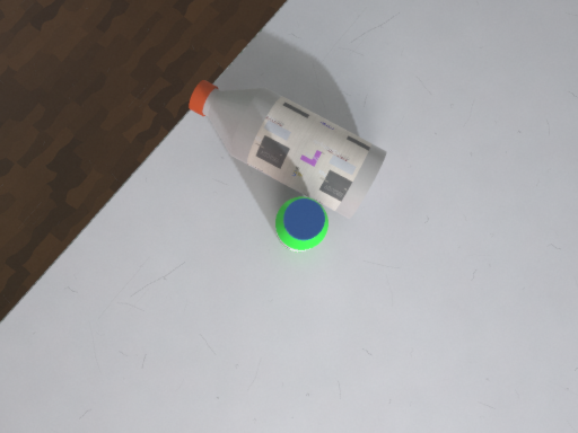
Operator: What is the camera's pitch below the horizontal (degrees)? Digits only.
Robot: 84
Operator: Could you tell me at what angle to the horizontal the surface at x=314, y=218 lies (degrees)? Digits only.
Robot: 0
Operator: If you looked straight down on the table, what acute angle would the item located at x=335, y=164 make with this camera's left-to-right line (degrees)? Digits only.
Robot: 28
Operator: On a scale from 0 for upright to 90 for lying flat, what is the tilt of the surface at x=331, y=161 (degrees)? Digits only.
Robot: 82
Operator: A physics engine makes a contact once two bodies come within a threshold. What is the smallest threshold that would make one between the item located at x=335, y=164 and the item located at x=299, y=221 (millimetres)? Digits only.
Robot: 7
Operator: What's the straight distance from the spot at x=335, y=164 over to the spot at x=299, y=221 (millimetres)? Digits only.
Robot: 78
